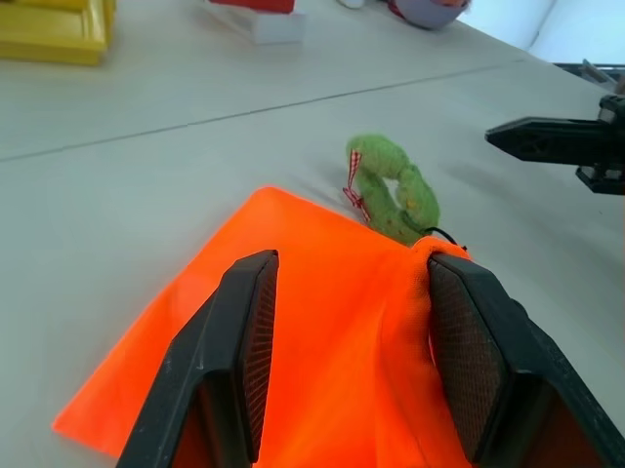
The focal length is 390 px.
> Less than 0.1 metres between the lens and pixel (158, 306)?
nope
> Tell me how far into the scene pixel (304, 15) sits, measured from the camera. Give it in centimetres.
I'd say 45.1 centimetres.
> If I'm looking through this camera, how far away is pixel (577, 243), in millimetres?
Close to 283 millimetres.
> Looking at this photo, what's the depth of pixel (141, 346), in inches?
Approximately 5.8 inches.
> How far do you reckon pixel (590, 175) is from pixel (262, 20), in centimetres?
I'd say 35.3 centimetres.
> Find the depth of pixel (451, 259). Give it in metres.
0.089 metres from the camera.
